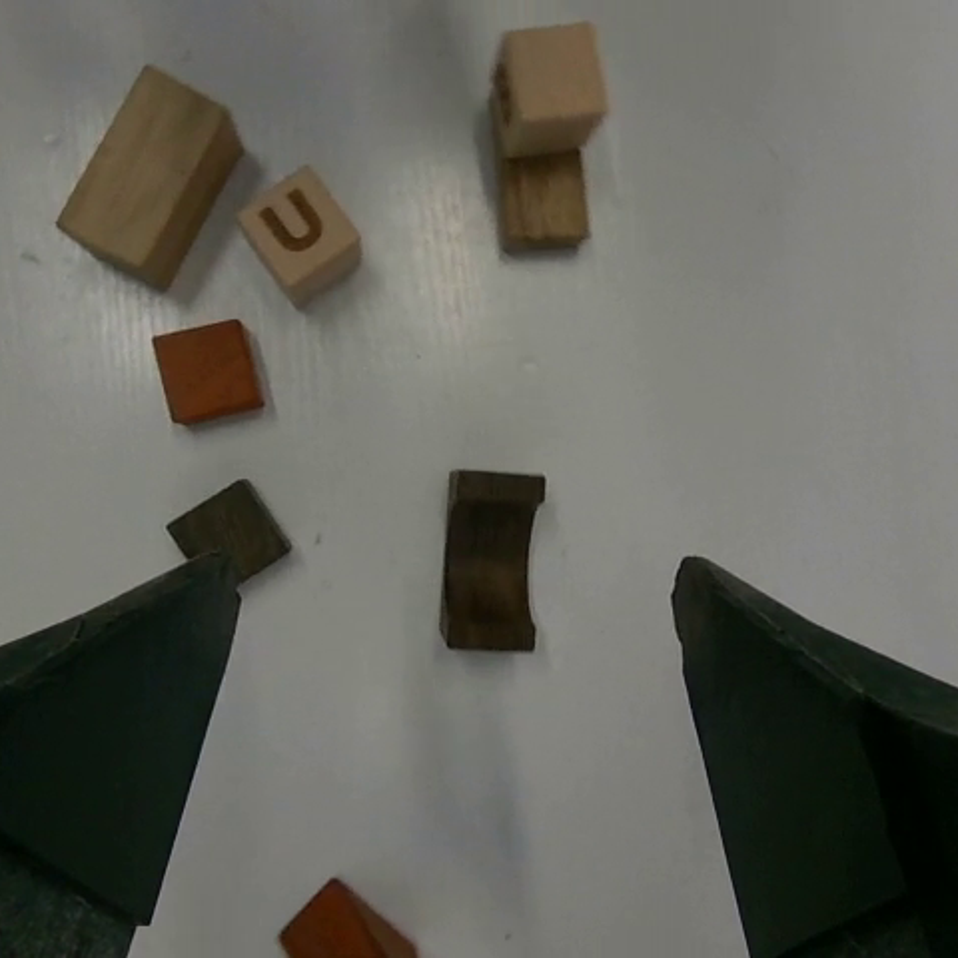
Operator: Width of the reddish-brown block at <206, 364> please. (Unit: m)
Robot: roughly 0.030 meters
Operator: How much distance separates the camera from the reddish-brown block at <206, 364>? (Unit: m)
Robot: I'd say 0.261 meters.
